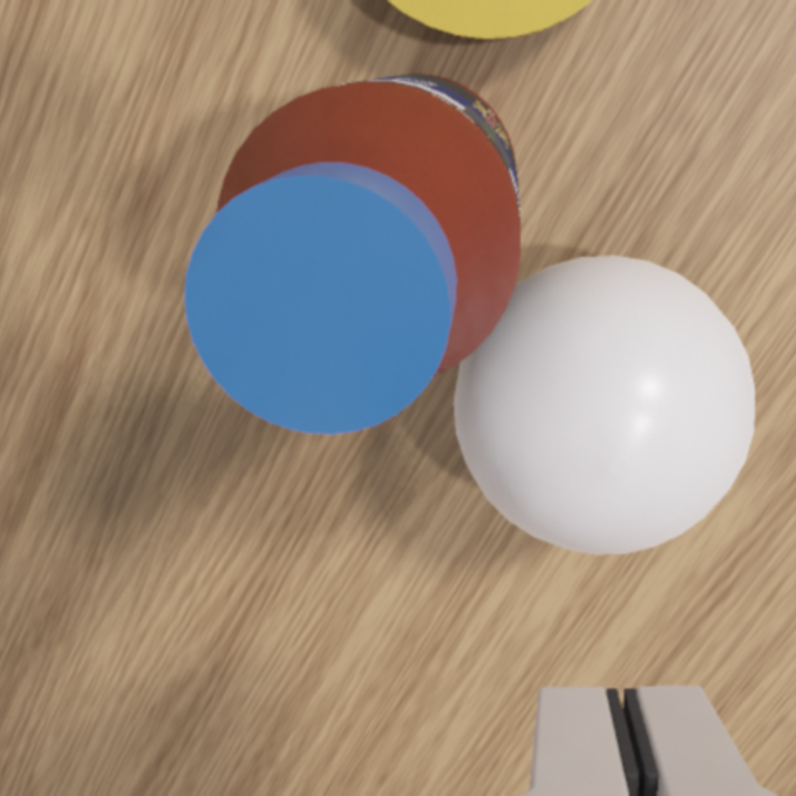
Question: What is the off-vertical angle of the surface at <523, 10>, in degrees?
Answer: 90

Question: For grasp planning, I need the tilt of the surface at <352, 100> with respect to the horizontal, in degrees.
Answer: 68

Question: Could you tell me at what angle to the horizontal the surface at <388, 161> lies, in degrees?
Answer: 68

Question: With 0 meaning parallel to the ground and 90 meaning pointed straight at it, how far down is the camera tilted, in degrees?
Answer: 68

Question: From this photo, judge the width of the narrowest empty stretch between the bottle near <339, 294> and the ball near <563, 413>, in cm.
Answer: 0.7

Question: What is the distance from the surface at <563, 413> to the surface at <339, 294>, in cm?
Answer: 8.0

